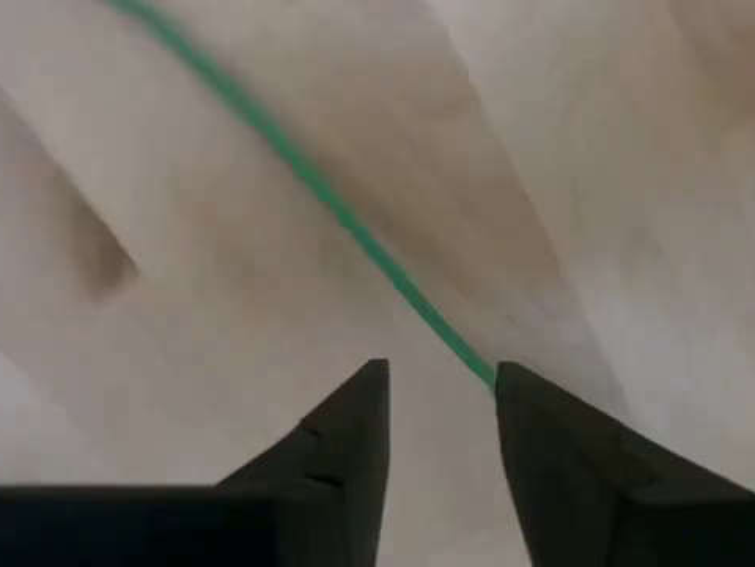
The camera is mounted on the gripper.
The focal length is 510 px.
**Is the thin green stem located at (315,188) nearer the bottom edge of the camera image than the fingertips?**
no

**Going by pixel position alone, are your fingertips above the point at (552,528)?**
yes

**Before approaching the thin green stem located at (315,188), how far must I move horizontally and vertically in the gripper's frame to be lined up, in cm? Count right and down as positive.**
[-3.0, -3.5]

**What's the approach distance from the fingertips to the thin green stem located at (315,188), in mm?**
25

